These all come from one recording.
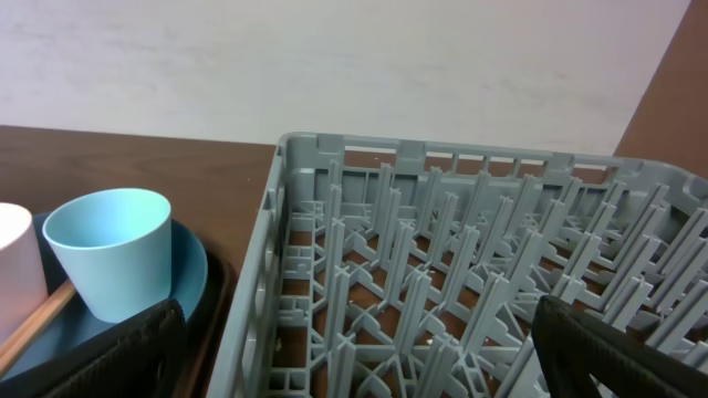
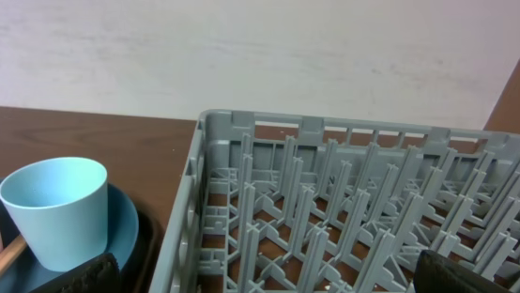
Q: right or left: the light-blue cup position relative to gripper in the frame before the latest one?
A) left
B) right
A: A) left
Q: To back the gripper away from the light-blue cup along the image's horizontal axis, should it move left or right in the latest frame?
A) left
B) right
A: B) right
